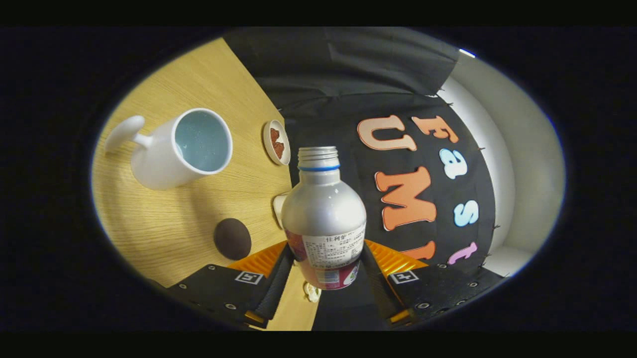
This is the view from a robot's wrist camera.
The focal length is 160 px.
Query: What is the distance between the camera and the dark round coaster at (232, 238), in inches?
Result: 10 in from the camera.
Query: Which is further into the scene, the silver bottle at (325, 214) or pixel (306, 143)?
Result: pixel (306, 143)
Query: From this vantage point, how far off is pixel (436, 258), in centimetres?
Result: I'd estimate 65 cm.
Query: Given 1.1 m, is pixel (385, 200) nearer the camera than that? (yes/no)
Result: yes
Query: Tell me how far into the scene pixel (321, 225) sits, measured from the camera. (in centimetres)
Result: Roughly 10 cm.
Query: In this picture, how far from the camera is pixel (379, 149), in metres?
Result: Depth: 0.78 m.
